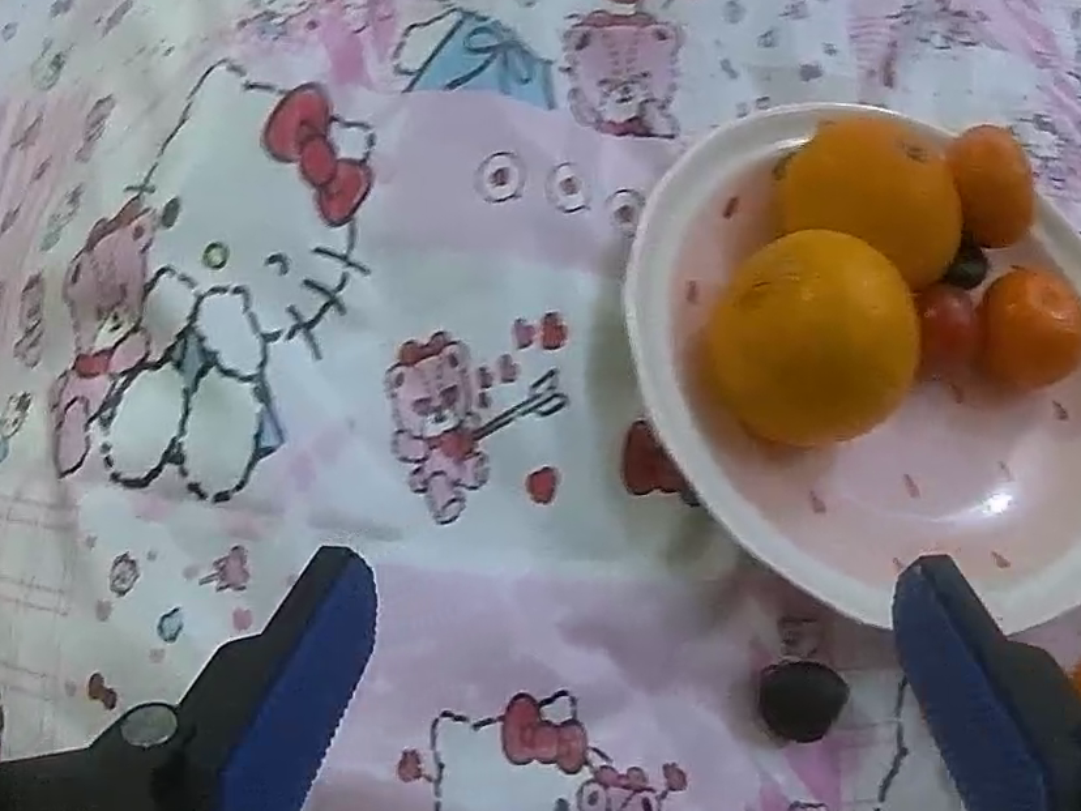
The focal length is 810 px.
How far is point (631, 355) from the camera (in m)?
0.239
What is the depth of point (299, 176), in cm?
22.6
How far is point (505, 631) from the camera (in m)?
0.202
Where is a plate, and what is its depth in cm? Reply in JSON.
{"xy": [1029, 489], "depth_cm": 25.4}
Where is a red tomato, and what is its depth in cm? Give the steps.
Pixel: (949, 318)
Endpoints: (946, 285), (952, 371)
Size in the image = sqrt((952 - 946)^2 + (371 - 285)^2) = 86 px
Actual size: about 2.9 cm
Depth = focal length * actual size / size in the image = 810 * 2.9 / 86 = 27.3 cm
